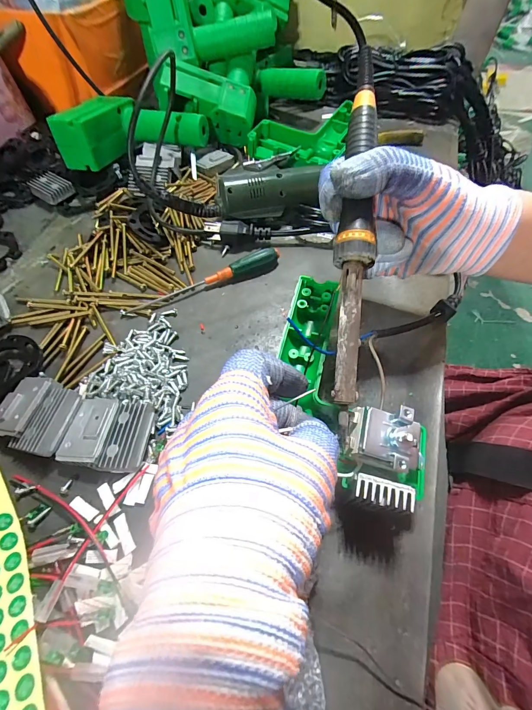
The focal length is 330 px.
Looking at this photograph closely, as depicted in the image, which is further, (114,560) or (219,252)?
(219,252)

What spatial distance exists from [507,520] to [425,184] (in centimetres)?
26.1

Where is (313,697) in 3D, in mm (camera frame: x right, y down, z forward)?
(24, 170, 166)

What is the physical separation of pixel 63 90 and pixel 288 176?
15.05 inches

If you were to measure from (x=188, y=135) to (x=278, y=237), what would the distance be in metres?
0.191

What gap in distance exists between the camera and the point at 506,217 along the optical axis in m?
0.215

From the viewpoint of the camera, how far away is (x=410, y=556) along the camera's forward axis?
0.202m

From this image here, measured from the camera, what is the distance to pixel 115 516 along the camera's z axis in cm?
21.2

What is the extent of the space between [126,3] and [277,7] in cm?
20.8

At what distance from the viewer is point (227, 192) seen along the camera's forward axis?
1.089 ft

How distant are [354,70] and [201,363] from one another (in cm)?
51.6

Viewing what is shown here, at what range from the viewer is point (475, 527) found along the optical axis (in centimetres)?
29.2

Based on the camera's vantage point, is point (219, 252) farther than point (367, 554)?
Yes

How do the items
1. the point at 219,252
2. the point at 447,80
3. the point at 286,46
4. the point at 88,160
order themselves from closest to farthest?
the point at 219,252, the point at 88,160, the point at 447,80, the point at 286,46

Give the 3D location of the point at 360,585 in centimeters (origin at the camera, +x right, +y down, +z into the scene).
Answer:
(5.4, 13.4, 19.4)

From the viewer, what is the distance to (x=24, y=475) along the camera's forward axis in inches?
9.00

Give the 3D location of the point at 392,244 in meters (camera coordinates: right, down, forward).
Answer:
(0.080, -0.070, 0.212)

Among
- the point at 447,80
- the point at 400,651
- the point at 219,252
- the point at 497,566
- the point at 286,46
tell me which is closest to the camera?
the point at 400,651

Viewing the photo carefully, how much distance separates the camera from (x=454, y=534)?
296mm

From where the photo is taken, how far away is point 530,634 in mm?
227

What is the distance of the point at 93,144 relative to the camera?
37.8cm

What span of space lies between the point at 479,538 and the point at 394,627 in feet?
0.499
